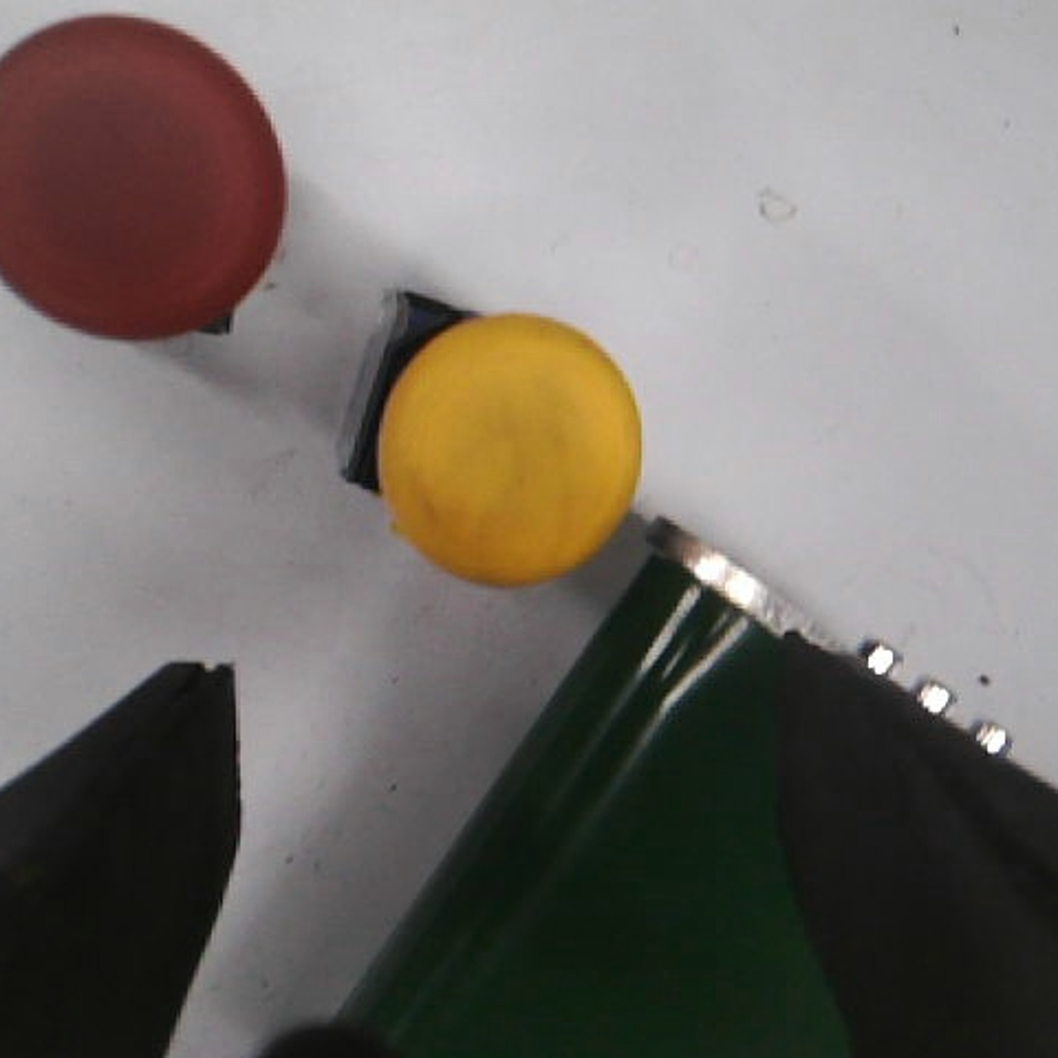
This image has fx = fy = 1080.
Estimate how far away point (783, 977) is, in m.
0.18
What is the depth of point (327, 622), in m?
0.23
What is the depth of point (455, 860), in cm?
17.6
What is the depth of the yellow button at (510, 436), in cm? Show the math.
True size ≈ 3.8 cm
Edge pixels: (510, 316), (510, 585)
Size in the image = 585 - 316 = 269 px
Depth = focal length * true size / size in the image = 1080 * 3.8 / 269 = 15.3 cm
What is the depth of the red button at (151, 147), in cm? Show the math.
True size ≈ 3.8 cm
Edge pixels: (13, 287), (231, 68)
Size in the image = sqrt((231 - 13)^2 + (287 - 68)^2) = 309 px
Depth = focal length * true size / size in the image = 1080 * 3.8 / 309 = 13.3 cm
